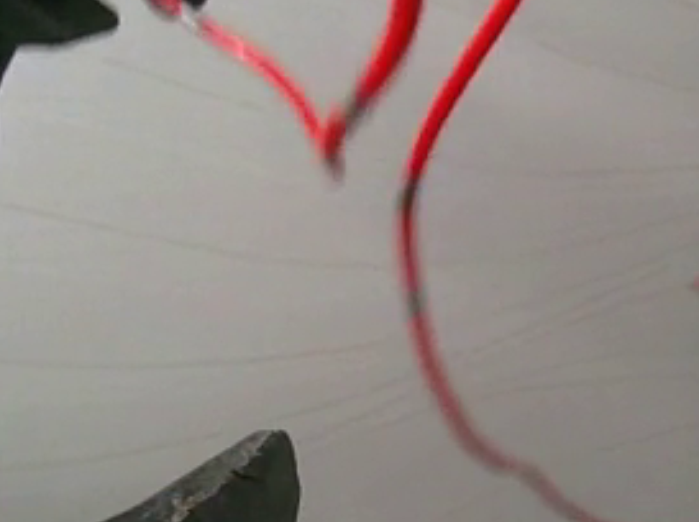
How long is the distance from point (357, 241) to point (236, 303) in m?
0.089

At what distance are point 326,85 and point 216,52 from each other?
0.070m

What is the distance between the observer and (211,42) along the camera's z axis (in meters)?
0.650

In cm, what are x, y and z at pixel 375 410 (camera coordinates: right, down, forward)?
(1.9, 10.7, 71.7)

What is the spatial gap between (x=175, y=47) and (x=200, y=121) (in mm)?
46

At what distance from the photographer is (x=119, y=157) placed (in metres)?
0.654

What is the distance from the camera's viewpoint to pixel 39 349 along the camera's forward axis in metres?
0.666

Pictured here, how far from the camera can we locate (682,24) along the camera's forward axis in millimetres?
700

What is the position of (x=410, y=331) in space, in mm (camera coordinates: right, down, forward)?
(44, 50, 711)

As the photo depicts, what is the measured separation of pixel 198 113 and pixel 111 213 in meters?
0.082

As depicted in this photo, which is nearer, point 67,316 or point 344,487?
point 67,316

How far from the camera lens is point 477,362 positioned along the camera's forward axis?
0.726 metres

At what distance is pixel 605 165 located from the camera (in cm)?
71.2

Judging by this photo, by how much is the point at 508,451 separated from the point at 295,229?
233 millimetres

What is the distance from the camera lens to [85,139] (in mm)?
648

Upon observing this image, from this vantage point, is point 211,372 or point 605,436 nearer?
point 211,372

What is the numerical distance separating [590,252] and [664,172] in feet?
0.265

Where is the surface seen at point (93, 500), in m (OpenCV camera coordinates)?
(-0.167, 0.160, 0.691)

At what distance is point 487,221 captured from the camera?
706mm

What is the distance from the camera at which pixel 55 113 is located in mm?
642

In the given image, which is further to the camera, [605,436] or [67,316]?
[605,436]
